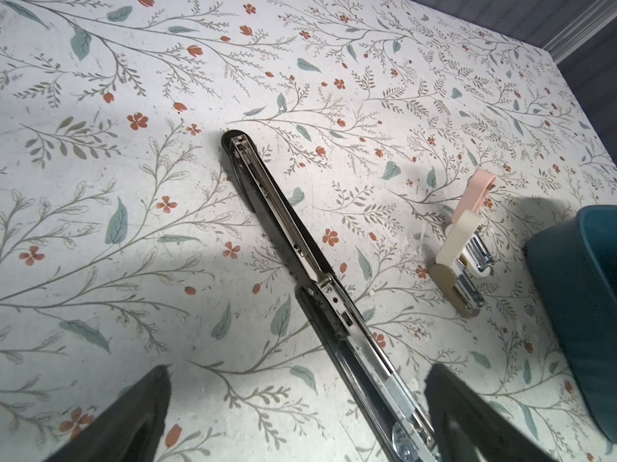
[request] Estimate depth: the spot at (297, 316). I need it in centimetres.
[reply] about 21 cm
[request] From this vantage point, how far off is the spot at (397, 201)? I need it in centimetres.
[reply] about 30 cm
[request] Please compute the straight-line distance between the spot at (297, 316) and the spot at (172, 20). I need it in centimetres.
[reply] about 32 cm
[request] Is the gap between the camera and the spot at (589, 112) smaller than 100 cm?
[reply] yes
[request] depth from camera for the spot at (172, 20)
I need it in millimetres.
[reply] about 273 mm
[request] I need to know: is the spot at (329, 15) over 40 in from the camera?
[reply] no
